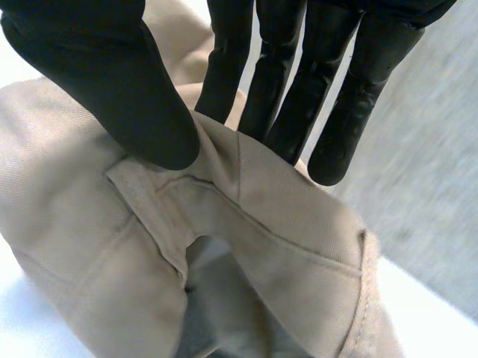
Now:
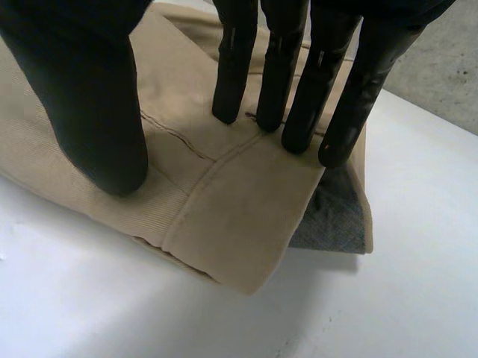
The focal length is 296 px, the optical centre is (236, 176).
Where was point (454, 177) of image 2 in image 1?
[402, 336]
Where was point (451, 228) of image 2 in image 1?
out of view
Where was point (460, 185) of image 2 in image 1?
[406, 345]
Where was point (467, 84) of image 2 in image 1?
[408, 241]
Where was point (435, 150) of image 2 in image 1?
[388, 305]
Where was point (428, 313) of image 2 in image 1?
out of view
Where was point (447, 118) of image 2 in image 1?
[395, 263]
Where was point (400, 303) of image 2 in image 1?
out of view
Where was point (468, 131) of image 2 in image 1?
[411, 276]
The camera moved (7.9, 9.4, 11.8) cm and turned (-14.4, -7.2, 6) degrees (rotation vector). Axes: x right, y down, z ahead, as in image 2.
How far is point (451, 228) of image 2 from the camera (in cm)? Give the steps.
In image 1: out of view, so can't triangulate
Depth ≈ 23.2 cm
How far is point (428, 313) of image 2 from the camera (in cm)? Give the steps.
In image 1: out of view, so can't triangulate
Depth ≈ 17.6 cm
